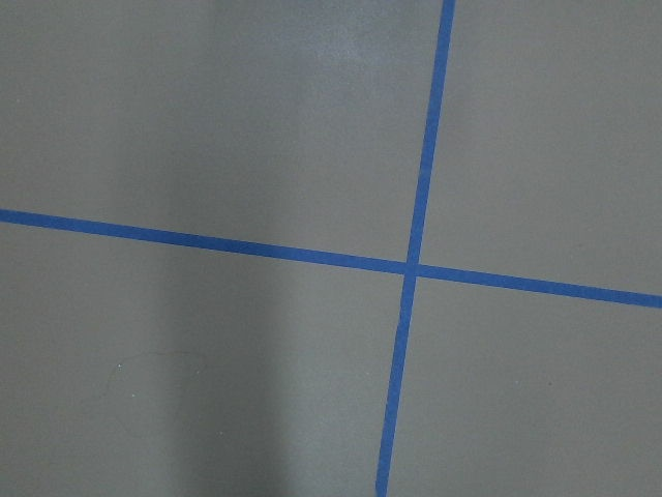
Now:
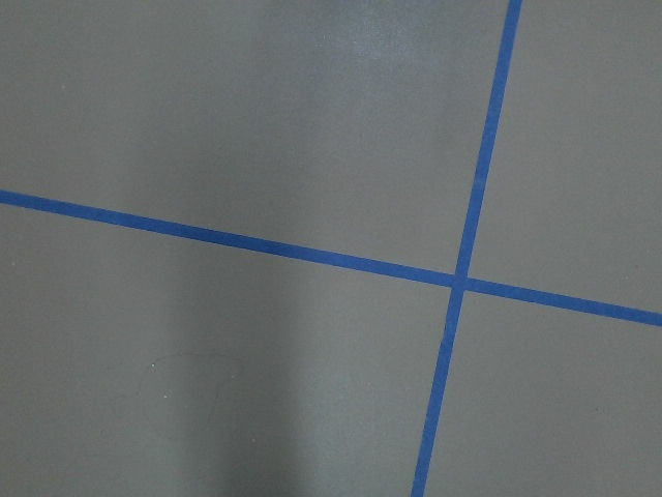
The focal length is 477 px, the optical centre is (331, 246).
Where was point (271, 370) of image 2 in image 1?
[235, 363]
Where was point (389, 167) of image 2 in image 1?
[338, 162]
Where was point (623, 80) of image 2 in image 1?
[555, 69]
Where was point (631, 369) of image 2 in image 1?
[579, 343]
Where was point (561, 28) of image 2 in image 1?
[494, 22]
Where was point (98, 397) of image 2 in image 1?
[68, 399]
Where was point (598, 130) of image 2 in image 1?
[535, 118]
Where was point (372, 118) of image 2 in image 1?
[319, 116]
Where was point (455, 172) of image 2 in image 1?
[401, 164]
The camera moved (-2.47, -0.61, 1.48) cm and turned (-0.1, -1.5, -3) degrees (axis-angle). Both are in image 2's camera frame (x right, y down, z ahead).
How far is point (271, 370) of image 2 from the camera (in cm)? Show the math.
In image 1: (235, 363)
Lens distortion: small
Without the rotation = (235, 363) rotated by (0.1, 1.5, 3) degrees = (242, 357)
Shift in x = 242 - 271 = -29 px
Pixels from centre = 242 - 331 = -89 px
Depth = (focal length × move right - pixels from centre × move ahead) / shift = (477 × (-2.47) - (-89) × 1.48) / (-29) = (-1178.19 - (-131.72)) / (-29) = -1046.47 / (-29) = 36.1 cm
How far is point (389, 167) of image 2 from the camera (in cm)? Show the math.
In image 1: (338, 162)
Lens distortion: small
Without the rotation = (338, 162) rotated by (0.1, 1.5, 3) degrees = (355, 162)
Shift in x = 355 - 389 = -34 px
Pixels from centre = 355 - 331 = 24 px
Depth = (focal length × move right - pixels from centre × move ahead) / shift = (477 × (-2.47) - 24 × 1.48) / (-34) = (-1178.19 - 35.52) / (-34) = -1213.71 / (-34) = 35.7 cm
